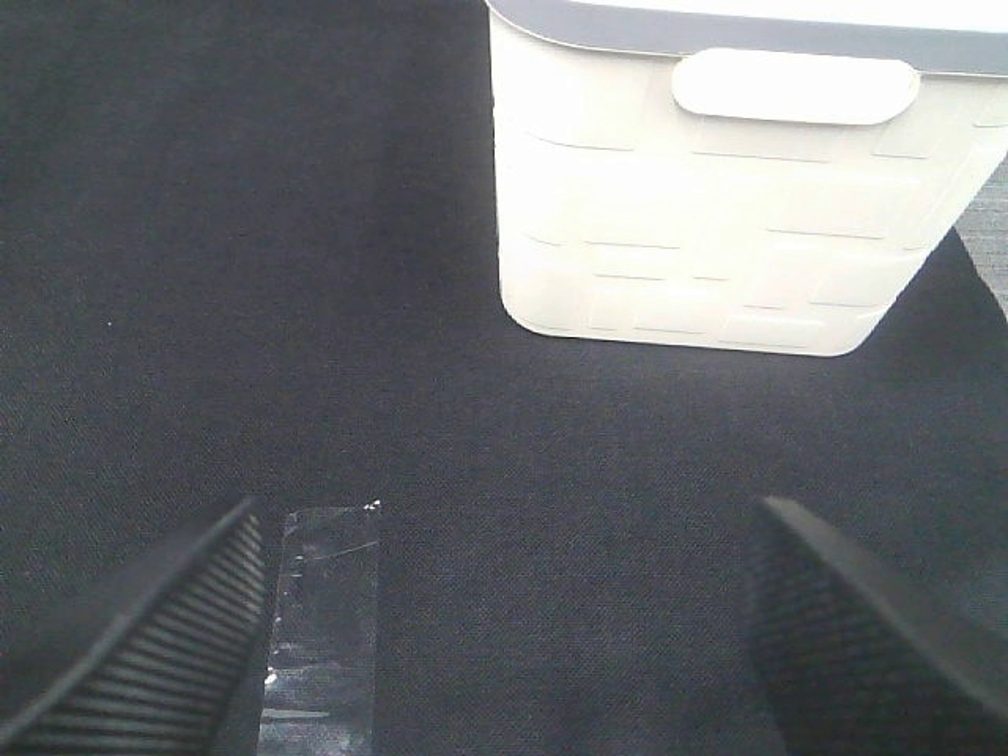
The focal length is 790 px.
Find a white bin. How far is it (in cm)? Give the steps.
Pixel: (717, 175)
Edge pixels: (495, 177), (988, 177)
Span in the image = 988 - 495 = 493 px
Actual span ≈ 21.3 cm
Depth = focal length × actual span / span in the image = 790 × 21.3 / 493 = 34.1 cm
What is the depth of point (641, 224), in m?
0.37
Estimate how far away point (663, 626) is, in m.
0.35
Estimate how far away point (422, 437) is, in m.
0.40
